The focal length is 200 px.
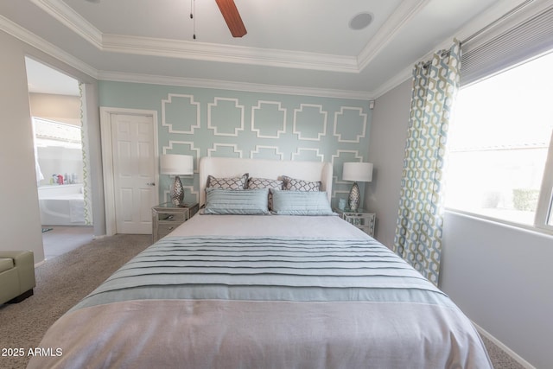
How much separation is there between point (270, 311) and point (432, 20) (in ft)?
7.77

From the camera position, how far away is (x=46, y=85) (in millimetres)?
3551

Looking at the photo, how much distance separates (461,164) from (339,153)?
1532 millimetres

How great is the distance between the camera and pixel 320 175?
120 inches

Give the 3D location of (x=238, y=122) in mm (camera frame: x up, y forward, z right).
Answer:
(933, 3000, -564)

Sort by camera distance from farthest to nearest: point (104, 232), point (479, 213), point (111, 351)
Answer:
point (104, 232) > point (479, 213) > point (111, 351)

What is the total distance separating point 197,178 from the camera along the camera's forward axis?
3068mm

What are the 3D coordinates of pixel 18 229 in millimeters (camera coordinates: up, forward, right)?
(-453, 2018, -2602)

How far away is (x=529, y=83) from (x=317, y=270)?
6.48 ft

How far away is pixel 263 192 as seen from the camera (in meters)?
2.46

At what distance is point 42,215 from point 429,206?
593cm

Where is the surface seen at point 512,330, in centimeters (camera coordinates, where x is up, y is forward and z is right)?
(-100, 137, 162)

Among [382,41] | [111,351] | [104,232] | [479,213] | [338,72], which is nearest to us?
[111,351]

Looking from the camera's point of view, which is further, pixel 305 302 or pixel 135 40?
pixel 135 40

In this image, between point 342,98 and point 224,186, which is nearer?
point 224,186

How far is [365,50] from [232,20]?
63.5 inches

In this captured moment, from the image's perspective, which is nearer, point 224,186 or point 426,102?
point 426,102

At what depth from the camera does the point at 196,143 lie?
300cm

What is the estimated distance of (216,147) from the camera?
3.02 metres

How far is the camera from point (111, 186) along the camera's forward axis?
3.03 metres

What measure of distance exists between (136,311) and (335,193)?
2896 millimetres

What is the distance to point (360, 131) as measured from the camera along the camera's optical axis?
316cm

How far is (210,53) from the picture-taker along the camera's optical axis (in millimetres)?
2285
